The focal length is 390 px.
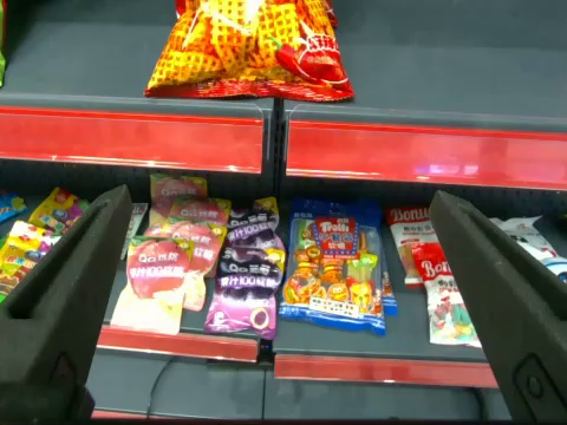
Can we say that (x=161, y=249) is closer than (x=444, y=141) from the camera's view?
No

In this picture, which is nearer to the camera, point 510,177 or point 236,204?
point 510,177

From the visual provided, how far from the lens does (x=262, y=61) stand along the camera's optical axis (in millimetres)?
266

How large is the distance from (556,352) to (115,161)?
0.281m

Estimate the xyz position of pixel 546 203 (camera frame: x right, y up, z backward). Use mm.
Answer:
(463, 15, -730)

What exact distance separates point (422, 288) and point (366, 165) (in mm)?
415

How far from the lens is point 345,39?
355 millimetres

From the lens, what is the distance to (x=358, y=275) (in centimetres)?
60.4

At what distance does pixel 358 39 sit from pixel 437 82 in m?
0.086

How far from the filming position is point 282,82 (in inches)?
11.11

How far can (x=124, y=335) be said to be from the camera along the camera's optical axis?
1.841 ft

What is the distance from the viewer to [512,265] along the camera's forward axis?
0.335 feet

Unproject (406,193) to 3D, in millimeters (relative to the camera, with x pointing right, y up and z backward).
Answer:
(217, 33, -712)

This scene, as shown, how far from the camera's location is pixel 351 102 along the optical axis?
0.941 ft

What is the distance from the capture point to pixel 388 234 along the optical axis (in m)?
0.688

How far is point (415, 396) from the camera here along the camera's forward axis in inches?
34.50

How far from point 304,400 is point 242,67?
2.543ft

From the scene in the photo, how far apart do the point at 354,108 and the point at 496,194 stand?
0.541m

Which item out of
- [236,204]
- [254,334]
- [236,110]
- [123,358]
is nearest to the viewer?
[236,110]

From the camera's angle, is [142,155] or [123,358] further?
[123,358]

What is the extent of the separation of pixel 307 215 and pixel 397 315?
208mm

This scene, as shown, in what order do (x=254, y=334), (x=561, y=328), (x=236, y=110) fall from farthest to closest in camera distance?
(x=254, y=334)
(x=236, y=110)
(x=561, y=328)

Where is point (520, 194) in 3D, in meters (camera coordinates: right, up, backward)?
(0.410, 0.031, -0.714)
